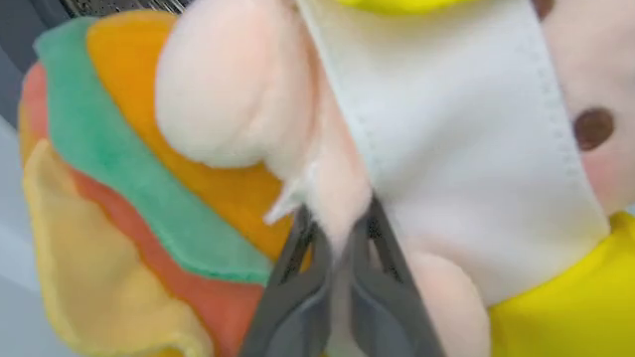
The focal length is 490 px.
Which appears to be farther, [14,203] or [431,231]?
[14,203]

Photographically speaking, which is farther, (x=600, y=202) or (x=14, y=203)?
(x=14, y=203)

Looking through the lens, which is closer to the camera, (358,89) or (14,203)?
(358,89)

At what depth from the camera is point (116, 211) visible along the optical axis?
4.09 inches

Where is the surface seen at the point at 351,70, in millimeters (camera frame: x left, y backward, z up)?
(-6, -92, 20)

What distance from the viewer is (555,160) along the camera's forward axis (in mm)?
94

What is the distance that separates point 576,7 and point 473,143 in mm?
32

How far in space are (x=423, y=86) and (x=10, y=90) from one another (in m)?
0.220

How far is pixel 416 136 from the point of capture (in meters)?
0.094

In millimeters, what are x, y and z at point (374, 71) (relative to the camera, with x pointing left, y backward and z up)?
(-10, -91, 20)

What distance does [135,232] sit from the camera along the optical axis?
106mm

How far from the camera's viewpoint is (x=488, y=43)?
0.288 feet

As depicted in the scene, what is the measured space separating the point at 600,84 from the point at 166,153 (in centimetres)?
8.7

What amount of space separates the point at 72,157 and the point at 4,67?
16.8 cm

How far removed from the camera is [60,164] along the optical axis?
101mm

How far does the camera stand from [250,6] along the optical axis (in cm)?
9.2

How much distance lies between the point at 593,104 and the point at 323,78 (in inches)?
2.10

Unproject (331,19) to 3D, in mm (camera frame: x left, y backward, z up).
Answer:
(-2, -90, 30)

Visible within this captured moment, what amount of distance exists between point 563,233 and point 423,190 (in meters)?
0.032

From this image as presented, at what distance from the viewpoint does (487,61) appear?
0.291ft

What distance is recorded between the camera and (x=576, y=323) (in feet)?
0.335
